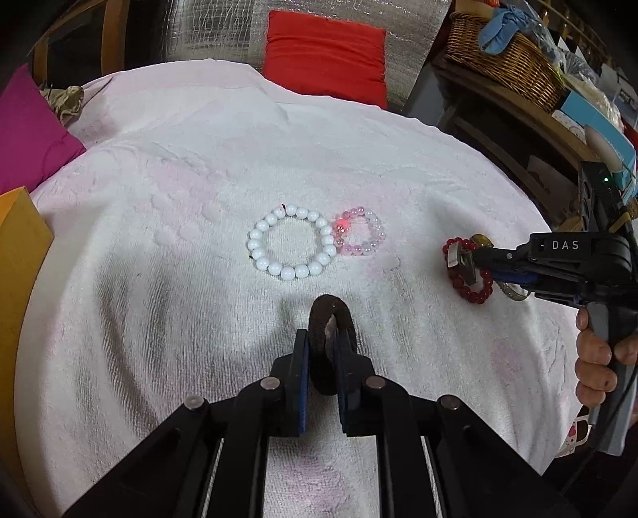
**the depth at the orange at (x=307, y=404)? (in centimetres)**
no orange visible

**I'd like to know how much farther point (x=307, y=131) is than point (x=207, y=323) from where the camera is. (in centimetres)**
16.6 centimeters

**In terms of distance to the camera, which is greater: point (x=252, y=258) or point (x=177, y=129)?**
point (x=177, y=129)

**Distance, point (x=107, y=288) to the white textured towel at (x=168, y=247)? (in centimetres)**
5.3 centimeters

